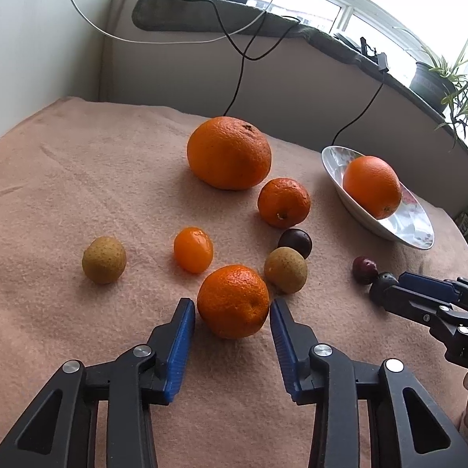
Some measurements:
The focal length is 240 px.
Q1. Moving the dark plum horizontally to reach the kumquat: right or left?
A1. left

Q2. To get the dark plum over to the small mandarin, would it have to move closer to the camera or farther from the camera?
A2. closer

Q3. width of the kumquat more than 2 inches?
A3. nope

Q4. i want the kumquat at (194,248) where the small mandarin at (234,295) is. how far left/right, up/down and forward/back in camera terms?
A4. right by 0.9 inches; down by 0.8 inches; back by 1.3 inches

